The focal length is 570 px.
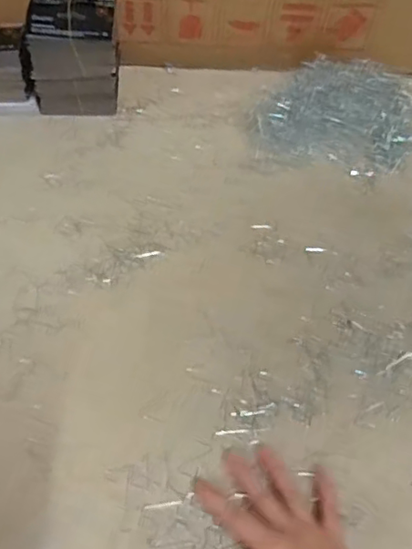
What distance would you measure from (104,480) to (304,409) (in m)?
0.18

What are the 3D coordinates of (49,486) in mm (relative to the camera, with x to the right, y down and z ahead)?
(-127, 172, 444)

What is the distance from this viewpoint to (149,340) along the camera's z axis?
1.778 feet

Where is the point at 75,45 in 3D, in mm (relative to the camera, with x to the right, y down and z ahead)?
(-151, -259, 658)

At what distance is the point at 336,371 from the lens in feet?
1.76

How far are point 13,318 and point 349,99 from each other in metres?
0.49

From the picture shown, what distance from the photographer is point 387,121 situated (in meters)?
0.74

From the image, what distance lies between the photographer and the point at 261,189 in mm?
681

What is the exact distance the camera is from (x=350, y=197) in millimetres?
688

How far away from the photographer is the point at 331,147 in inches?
28.76

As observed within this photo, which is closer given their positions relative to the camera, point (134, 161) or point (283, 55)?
point (134, 161)

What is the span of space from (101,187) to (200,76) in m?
0.27

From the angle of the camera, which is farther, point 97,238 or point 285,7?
point 285,7

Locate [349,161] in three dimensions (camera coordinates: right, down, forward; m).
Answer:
(0.173, -0.136, 0.724)

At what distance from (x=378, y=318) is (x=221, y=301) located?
155 millimetres

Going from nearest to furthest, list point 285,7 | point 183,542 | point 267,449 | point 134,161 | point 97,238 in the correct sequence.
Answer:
point 183,542 < point 267,449 < point 97,238 < point 134,161 < point 285,7

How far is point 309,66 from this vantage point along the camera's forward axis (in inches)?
30.02

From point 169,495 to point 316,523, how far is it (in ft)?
0.38

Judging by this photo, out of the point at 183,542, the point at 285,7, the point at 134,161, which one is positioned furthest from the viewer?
the point at 285,7

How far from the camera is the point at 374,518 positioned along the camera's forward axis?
0.45m

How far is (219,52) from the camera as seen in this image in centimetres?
83.6

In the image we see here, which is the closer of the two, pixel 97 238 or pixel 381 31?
pixel 97 238

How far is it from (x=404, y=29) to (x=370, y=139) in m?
0.20
